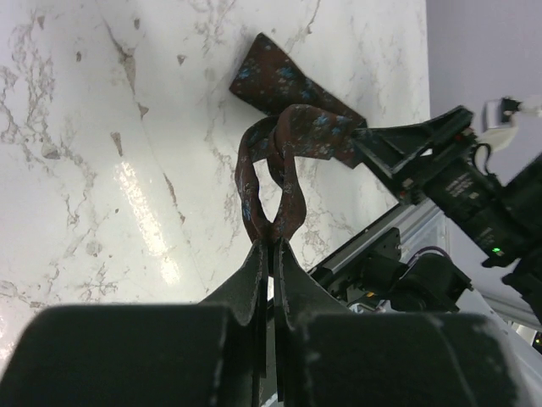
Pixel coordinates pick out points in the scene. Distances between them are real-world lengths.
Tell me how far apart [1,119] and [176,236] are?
0.547 feet

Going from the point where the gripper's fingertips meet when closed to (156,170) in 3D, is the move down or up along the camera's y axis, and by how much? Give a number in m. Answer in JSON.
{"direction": "up", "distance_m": 0.051}

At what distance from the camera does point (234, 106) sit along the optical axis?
1.149 ft

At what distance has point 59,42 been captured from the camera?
24.6 cm

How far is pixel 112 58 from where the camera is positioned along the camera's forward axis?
270 millimetres

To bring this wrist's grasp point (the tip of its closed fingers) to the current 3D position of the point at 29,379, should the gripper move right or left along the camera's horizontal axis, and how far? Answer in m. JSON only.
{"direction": "left", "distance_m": 0.021}

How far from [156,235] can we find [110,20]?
187 mm

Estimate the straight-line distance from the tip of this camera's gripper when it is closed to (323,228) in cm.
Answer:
33.8

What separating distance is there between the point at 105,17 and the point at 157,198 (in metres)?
0.155

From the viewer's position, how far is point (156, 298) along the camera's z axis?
1.091 ft

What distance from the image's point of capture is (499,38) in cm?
53.4

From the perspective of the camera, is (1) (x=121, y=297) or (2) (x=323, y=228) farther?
(2) (x=323, y=228)

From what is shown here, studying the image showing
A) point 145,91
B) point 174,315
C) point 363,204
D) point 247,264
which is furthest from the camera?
point 363,204

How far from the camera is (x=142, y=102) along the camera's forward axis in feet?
0.956

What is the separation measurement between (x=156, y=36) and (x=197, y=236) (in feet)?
0.634

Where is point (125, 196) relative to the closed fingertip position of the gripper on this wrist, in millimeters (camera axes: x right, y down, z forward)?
(-133, -27, 147)

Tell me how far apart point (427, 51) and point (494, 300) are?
0.572 meters

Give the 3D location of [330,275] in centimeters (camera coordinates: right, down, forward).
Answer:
(8.2, 10.5, 50.0)

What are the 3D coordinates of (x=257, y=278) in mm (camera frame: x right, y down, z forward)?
(-5, 21, 97)

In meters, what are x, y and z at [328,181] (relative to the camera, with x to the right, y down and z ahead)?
(0.073, -0.033, 0.468)

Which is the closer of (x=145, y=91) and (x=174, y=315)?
(x=174, y=315)

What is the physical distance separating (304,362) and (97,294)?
1.037 ft

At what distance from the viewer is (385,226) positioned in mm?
586

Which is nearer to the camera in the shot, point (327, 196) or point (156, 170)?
point (156, 170)

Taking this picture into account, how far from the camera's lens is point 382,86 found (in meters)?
0.510

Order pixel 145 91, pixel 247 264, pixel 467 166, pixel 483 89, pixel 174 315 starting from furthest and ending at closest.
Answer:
1. pixel 483 89
2. pixel 467 166
3. pixel 145 91
4. pixel 247 264
5. pixel 174 315

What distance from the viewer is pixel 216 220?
1.186 ft
